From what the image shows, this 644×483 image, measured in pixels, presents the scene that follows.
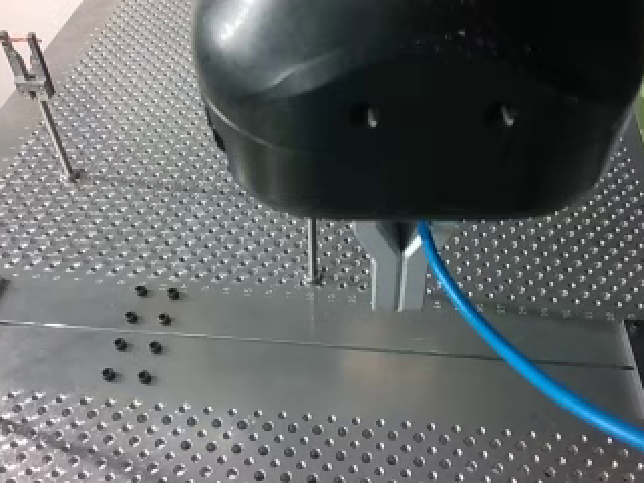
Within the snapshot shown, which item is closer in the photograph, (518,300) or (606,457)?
(606,457)

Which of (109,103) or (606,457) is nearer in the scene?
(606,457)

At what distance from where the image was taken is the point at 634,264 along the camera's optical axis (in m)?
0.602

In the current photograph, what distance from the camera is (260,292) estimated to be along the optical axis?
0.581 m

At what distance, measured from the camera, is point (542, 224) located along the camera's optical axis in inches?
25.31

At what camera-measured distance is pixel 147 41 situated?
897mm

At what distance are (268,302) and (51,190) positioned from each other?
0.948 ft

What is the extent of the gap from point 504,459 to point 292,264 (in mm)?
264

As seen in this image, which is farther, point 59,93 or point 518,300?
point 59,93

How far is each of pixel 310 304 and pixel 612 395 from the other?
0.893 feet

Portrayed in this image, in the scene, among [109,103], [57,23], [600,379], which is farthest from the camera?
[57,23]

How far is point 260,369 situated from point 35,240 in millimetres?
279

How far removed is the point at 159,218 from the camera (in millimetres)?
651

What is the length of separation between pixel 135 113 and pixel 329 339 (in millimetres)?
413

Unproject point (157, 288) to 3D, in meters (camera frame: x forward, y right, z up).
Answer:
(0.585, -0.154, -0.045)

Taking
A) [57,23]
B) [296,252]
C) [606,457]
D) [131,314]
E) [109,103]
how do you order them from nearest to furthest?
[606,457], [131,314], [296,252], [109,103], [57,23]

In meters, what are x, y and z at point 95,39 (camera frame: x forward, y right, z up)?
(0.901, -0.323, 0.289)

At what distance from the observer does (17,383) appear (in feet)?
1.691

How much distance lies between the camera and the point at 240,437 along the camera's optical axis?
0.480 m

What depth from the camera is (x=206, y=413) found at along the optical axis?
1.635 ft

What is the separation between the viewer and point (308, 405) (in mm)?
499

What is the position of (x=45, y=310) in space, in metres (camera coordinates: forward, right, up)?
(0.567, -0.250, -0.063)

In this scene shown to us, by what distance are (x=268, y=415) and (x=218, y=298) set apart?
0.131 m
